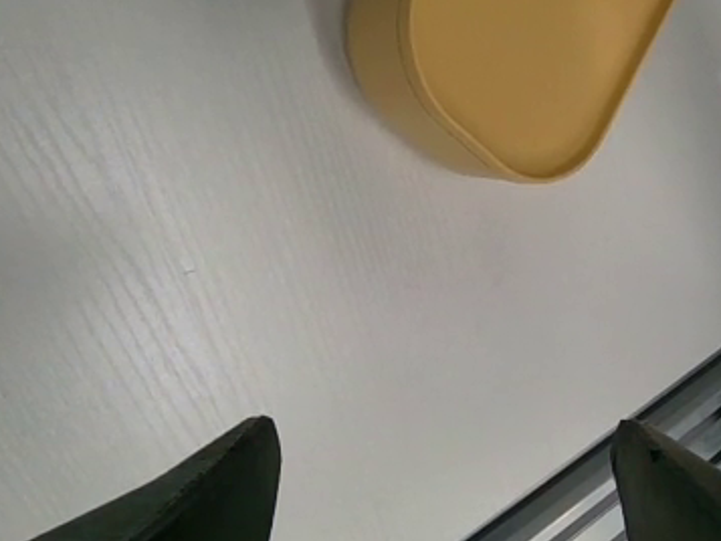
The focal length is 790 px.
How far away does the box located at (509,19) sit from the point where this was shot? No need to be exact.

Depth: 0.28 m.

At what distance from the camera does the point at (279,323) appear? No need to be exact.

The depth is 0.30 m.

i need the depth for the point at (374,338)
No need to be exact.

Maybe 0.33 m.

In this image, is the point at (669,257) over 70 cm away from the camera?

No

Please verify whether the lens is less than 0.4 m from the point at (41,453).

Yes

